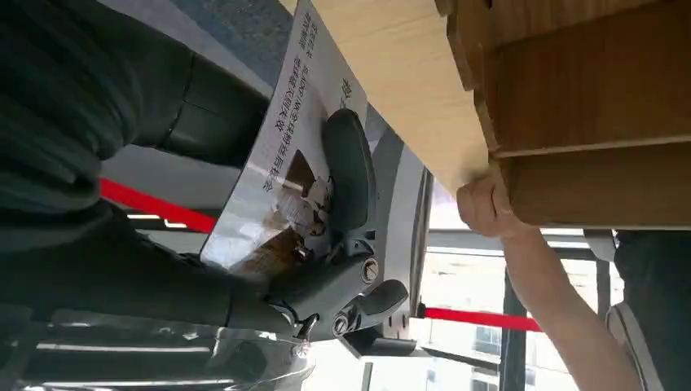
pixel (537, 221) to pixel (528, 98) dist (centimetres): 4.7
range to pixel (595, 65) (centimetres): 12.0
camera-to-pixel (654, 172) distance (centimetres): 11.9
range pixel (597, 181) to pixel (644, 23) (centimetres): 5.4
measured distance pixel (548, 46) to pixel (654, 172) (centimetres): 5.8
